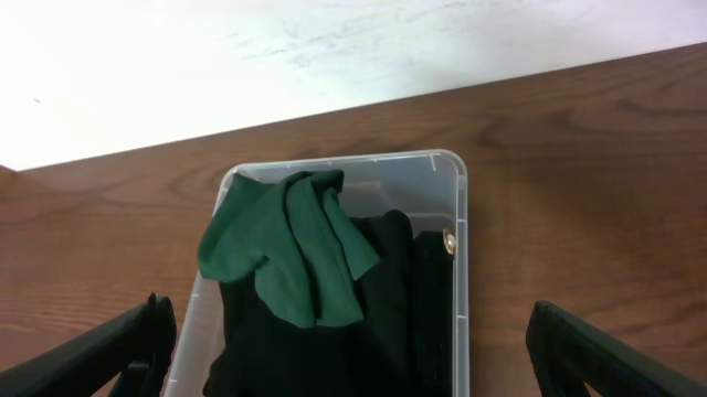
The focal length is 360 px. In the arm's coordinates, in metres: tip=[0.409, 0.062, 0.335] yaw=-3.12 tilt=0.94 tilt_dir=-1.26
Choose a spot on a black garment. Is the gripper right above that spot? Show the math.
Black garment: at (281, 360)
Where the gripper would land: (452, 358)
Offset right in the picture ≈ -0.148 m
Offset up in the picture ≈ -0.001 m
Picture right, in the arm's axes = (cos(yaw), sin(yaw)) = (cos(-3.12), sin(-3.12)) = (-1.000, -0.022)
Picture up, in the arm's axes = (-sin(yaw), cos(yaw)) = (0.022, -1.000)
Move = offset right × picture right + offset up × picture up = -0.148 × (-1.000, -0.022) + (-0.001) × (0.022, -1.000) = (0.148, 0.004) m
Target = tip + move = (0.409, 0.062) + (0.148, 0.004) = (0.557, 0.066) m
Length of the move = √(0.148² + 0.004²) = 0.148 m
Lined up (within 0.02 m)? 0.148 ≥ 0.02, so no
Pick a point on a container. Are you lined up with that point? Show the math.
Container: at (411, 182)
Where the gripper would land: (452, 358)
Offset right in the picture ≈ -0.027 m
Offset up in the picture ≈ 0.180 m
Picture right, in the arm's axes = (cos(yaw), sin(yaw)) = (cos(-3.12), sin(-3.12)) = (-1.000, -0.022)
Picture up, in the arm's axes = (-sin(yaw), cos(yaw)) = (0.022, -1.000)
Move = offset right × picture right + offset up × picture up = -0.027 × (-1.000, -0.022) + 0.180 × (0.022, -1.000) = (0.031, -0.179) m
Target = tip + move = (0.409, 0.062) + (0.031, -0.179) = (0.440, -0.117) m
Length of the move = √(0.031² + (-0.179)²) = 0.182 m
Lined up (within 0.02 m)? 0.182 ≥ 0.02, so no
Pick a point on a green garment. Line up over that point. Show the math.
Green garment: at (281, 235)
Where the gripper would land: (452, 358)
Offset right in the picture ≈ -0.134 m
Offset up in the picture ≈ 0.102 m
Picture right, in the arm's axes = (cos(yaw), sin(yaw)) = (cos(-3.12), sin(-3.12)) = (-1.000, -0.022)
Picture up, in the arm's axes = (-sin(yaw), cos(yaw)) = (0.022, -1.000)
Move = offset right × picture right + offset up × picture up = -0.134 × (-1.000, -0.022) + 0.102 × (0.022, -1.000) = (0.136, -0.099) m
Target = tip + move = (0.409, 0.062) + (0.136, -0.099) = (0.545, -0.037) m
Length of the move = √(0.136² + (-0.099)²) = 0.168 m
Lined up already (within 0.02 m)? 0.168 ≥ 0.02, so no
